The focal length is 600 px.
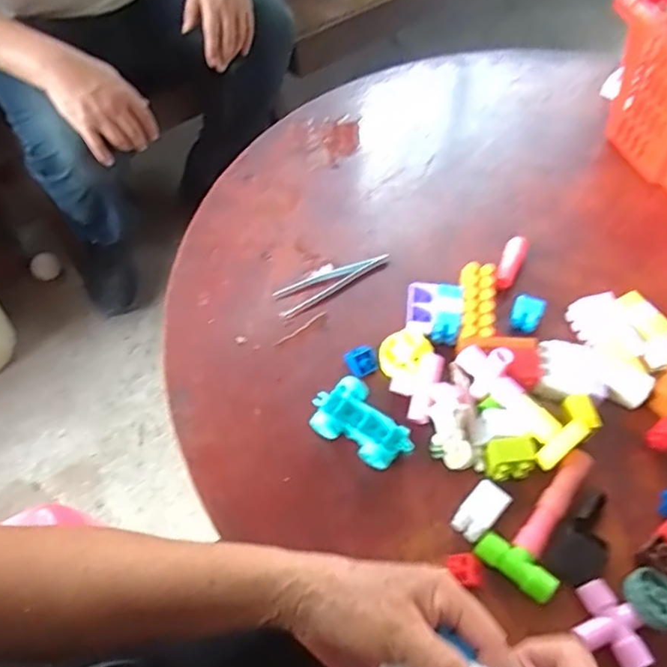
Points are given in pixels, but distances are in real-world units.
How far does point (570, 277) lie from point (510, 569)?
0.307 meters

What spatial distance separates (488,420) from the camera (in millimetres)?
486

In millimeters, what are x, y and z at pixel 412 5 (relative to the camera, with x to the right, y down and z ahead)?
(190, -791, 1435)

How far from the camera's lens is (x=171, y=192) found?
1298 millimetres

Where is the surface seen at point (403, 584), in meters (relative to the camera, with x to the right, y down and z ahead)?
(0.038, 0.136, 0.325)

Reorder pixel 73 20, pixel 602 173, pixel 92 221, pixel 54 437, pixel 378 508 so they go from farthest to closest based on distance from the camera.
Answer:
pixel 92 221, pixel 54 437, pixel 73 20, pixel 602 173, pixel 378 508

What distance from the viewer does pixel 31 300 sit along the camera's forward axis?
129.1 centimetres

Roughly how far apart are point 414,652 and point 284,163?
0.532 metres

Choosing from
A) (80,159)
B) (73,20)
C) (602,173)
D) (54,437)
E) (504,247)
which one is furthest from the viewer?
(54,437)

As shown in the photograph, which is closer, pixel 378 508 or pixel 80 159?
pixel 378 508

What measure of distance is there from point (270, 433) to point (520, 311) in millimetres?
252

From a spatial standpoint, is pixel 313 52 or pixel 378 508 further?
pixel 313 52

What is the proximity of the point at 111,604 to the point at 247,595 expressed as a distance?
0.075m

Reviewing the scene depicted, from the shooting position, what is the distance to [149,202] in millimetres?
1287

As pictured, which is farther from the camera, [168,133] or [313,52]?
[313,52]

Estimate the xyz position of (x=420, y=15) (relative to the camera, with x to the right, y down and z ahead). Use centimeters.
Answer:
(21.3, -78.3, 146.5)

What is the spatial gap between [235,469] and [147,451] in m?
0.683

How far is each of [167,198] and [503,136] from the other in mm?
811

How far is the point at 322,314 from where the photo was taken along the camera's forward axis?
574mm

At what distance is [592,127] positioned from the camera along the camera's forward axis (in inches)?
28.55

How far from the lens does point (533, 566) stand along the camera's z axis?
422 millimetres

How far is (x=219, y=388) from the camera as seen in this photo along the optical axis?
52.6 centimetres

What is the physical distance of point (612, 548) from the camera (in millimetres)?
441
